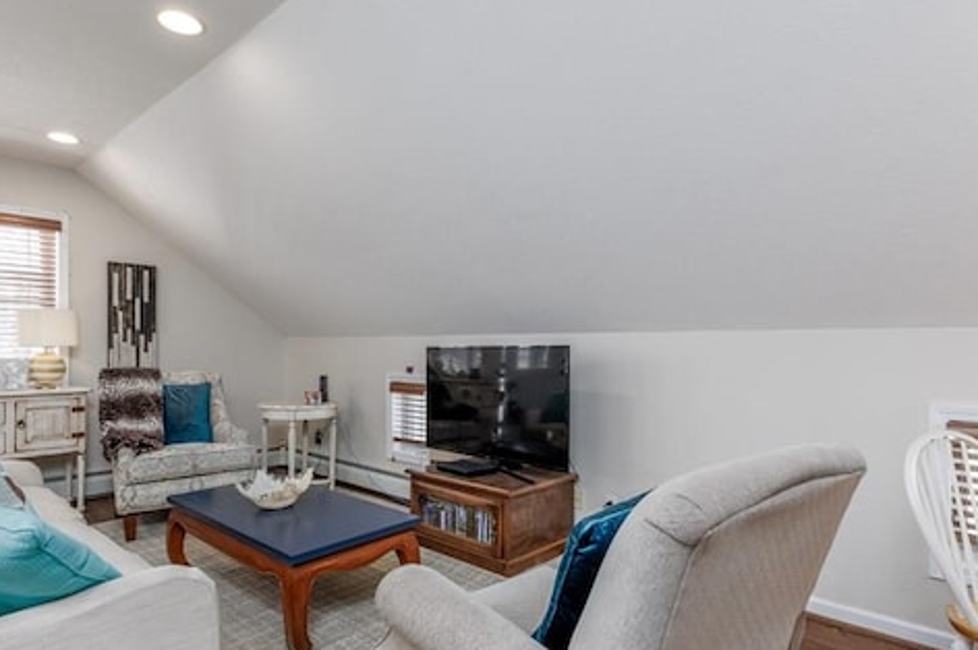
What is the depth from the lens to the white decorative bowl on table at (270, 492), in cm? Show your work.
Edges: (236, 484), (313, 481)
Physical size across the line of sight ≈ 37.4 cm
Size in the image = √((313 - 236)² + (484 - 481)²) = 77 px
Focal length ≈ 580 px
Distance from the camera = focal length × physical size / size in the image = 580 × 37.4 / 77 = 281.7 cm
